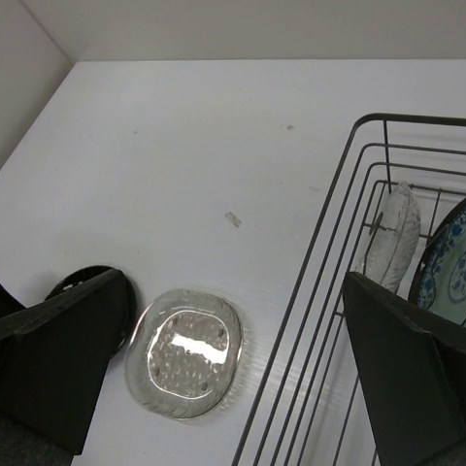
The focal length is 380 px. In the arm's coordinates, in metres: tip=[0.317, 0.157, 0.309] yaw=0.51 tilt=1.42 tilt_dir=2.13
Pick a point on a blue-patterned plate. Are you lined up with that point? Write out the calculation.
Blue-patterned plate: at (459, 269)
Spot straight below the gripper: (336, 388)
Gap right in the image ≈ 0.127 m
Gap up in the image ≈ 0.082 m
Image right, in the arm's axes = (cos(yaw), sin(yaw)) = (cos(0.51), sin(0.51)) = (0.873, 0.488)
Image up, in the arm's axes = (-sin(yaw), cos(yaw)) = (-0.488, 0.873)
Move = gap right * image right + gap up * image up = 0.127 * (0.873, 0.488) + 0.082 * (-0.488, 0.873) = (0.071, 0.134) m
Target = tip + move = (0.317, 0.157) + (0.071, 0.134) = (0.388, 0.291) m
Length of the move = sqrt(0.071^2 + 0.134^2) = 0.152 m
Lined up (within 0.02 m)? 0.152 >= 0.02, so no
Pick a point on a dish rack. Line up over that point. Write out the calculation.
Dish rack: at (307, 417)
Spot straight below the gripper: (336, 388)
Gap right in the image ≈ -0.032 m
Gap up in the image ≈ -0.026 m
Image right, in the arm's axes = (cos(yaw), sin(yaw)) = (cos(0.51), sin(0.51)) = (0.873, 0.488)
Image up, in the arm's axes = (-sin(yaw), cos(yaw)) = (-0.488, 0.873)
Move = gap right * image right + gap up * image up = -0.032 * (0.873, 0.488) + (-0.026) * (-0.488, 0.873) = (-0.015, -0.038) m
Target = tip + move = (0.317, 0.157) + (-0.015, -0.038) = (0.302, 0.119) m
Length of the move = sqrt((-0.015)^2 + (-0.038)^2) = 0.041 m
Lined up before moving (within 0.02 m)? 0.041 >= 0.02, so no
